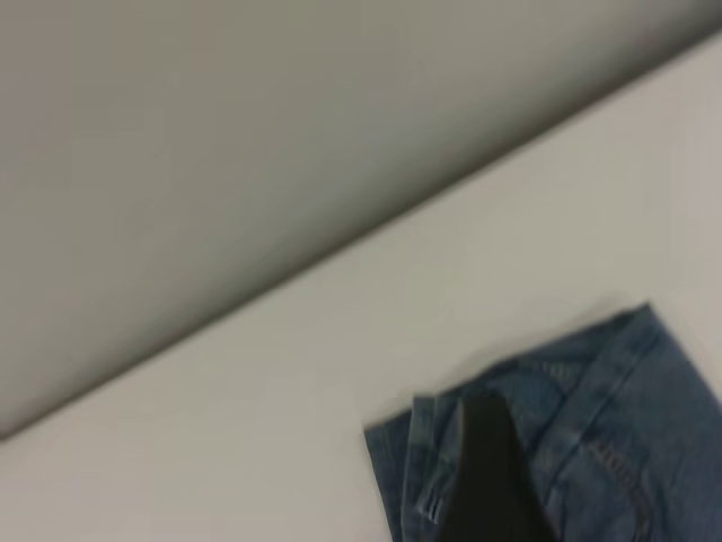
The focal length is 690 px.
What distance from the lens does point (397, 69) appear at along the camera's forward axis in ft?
1.684

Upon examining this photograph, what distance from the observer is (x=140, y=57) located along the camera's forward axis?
389 millimetres

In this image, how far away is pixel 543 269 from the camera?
582 mm

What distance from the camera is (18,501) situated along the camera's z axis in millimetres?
573

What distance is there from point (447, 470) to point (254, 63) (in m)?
0.317

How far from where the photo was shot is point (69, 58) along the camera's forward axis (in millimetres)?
367

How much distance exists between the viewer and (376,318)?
59.3cm

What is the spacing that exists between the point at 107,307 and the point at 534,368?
341mm

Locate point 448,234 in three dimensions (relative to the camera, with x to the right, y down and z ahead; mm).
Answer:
(71, -39, 612)

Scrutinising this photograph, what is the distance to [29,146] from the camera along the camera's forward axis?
402 mm

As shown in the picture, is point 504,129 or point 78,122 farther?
point 504,129

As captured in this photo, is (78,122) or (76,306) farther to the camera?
(76,306)

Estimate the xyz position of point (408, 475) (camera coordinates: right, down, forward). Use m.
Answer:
(0.031, 0.149, 0.523)

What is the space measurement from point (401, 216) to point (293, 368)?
0.635 feet

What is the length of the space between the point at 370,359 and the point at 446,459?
0.106 meters

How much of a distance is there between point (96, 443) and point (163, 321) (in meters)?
0.115

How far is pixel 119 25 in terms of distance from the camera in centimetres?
36.6

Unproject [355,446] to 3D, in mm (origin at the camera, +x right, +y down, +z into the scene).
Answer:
(-10, 134, 552)

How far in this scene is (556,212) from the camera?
0.598 metres

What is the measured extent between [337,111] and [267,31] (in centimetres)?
10.5
